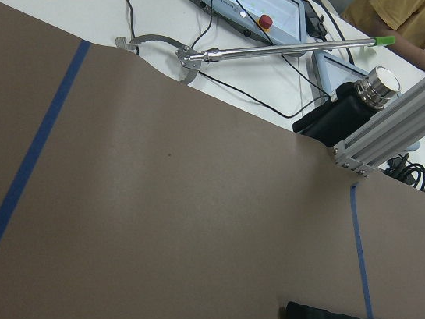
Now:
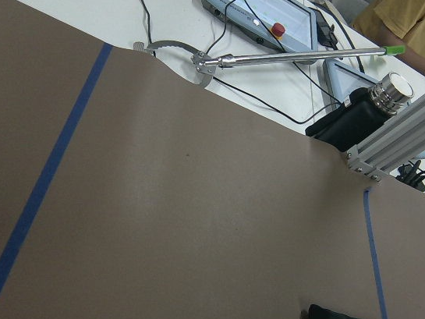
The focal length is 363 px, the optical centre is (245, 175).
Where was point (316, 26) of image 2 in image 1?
[305, 17]
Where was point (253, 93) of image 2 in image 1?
[239, 88]
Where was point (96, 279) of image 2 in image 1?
[73, 285]
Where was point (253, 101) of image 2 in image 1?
[240, 95]
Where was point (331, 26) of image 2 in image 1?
[321, 16]
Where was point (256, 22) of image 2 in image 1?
[242, 14]
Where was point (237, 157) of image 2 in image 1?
[221, 156]
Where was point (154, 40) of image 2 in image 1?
[137, 35]
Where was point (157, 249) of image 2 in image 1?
[137, 253]
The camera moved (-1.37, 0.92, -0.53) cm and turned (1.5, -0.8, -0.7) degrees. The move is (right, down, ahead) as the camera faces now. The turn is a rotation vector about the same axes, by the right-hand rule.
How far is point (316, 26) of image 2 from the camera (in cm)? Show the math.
Same point in image 1: (305, 17)
Lens distortion: small
With the camera's turn undone = (305, 17) rotated by (-1.5, 0.8, 0.7) degrees = (311, 29)
Disparity in x = 311 - 316 = -5 px, too small to triangulate
Depth ~ 95.7 cm
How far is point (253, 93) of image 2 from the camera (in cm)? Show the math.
Same point in image 1: (239, 88)
Lens distortion: small
With the camera's turn undone = (239, 88) rotated by (-1.5, 0.8, 0.7) degrees = (245, 98)
Disparity in x = 245 - 253 = -8 px, too small to triangulate
Depth ~ 70.6 cm
